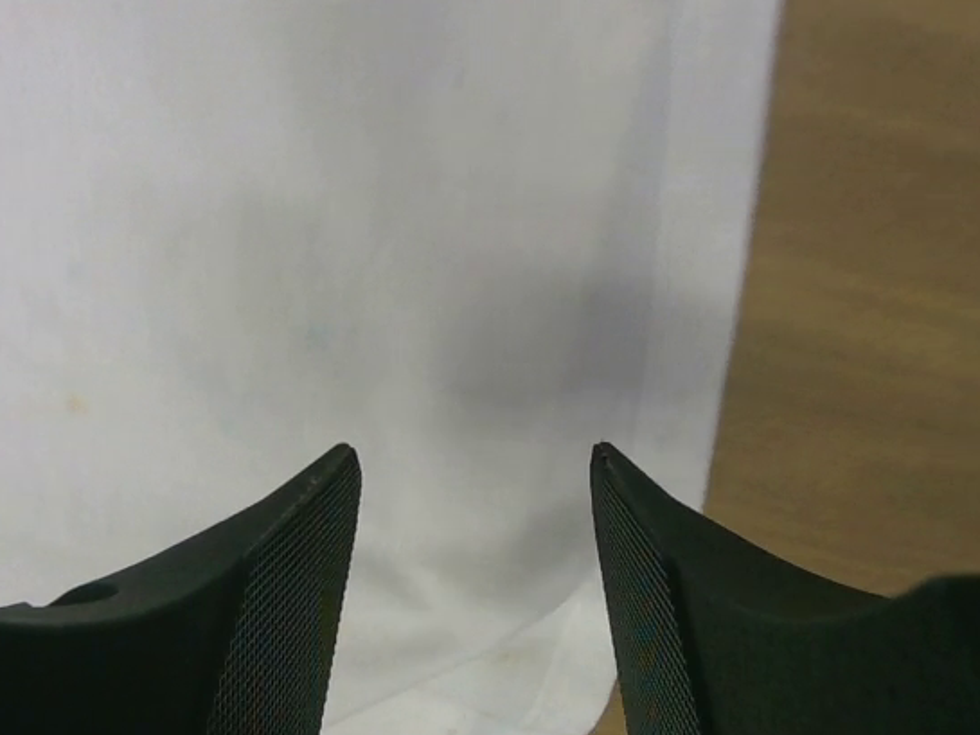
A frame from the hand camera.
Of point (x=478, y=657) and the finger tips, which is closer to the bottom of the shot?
Point (x=478, y=657)
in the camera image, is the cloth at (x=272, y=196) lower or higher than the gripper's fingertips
Higher
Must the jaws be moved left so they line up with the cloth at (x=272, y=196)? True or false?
True
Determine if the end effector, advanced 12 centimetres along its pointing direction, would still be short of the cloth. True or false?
False
